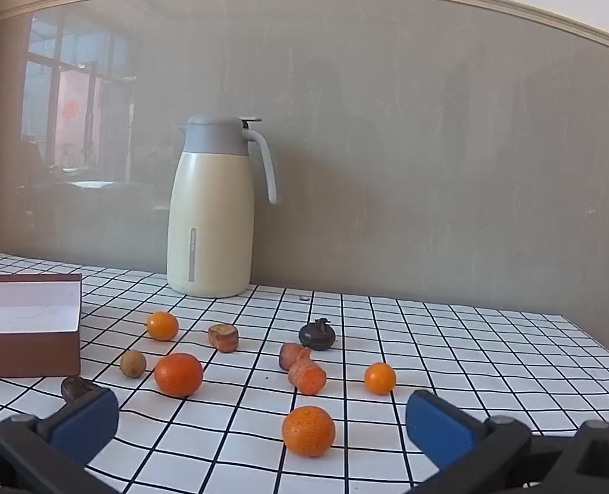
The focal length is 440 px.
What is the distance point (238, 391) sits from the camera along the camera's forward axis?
0.398 metres

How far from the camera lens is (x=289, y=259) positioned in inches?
30.84

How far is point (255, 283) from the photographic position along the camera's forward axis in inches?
31.21

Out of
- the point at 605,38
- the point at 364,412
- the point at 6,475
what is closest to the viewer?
the point at 6,475

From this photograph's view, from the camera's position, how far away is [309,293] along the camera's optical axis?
747 mm

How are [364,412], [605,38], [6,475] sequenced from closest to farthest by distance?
[6,475], [364,412], [605,38]

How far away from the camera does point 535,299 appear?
767 millimetres

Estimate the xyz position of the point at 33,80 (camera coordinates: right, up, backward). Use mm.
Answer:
(-559, 369, -765)

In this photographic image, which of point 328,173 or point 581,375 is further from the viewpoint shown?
point 328,173

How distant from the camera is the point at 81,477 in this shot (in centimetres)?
5.9

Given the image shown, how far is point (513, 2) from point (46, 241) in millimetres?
1049

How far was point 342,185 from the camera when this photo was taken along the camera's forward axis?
2.500 ft

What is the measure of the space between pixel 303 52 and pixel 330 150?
18.6 cm

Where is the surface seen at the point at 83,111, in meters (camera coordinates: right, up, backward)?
(-0.427, 0.278, -0.771)

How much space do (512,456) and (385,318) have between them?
1.933 feet

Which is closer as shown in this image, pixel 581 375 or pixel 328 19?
pixel 581 375

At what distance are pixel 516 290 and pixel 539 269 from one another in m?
0.062

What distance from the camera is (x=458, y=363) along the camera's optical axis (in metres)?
0.511

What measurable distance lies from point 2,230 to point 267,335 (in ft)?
2.244

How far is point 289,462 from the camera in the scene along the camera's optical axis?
0.978 feet

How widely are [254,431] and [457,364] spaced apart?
28.4 cm

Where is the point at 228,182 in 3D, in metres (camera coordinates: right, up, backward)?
(-0.111, 0.097, -0.649)

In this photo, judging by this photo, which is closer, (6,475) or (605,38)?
(6,475)
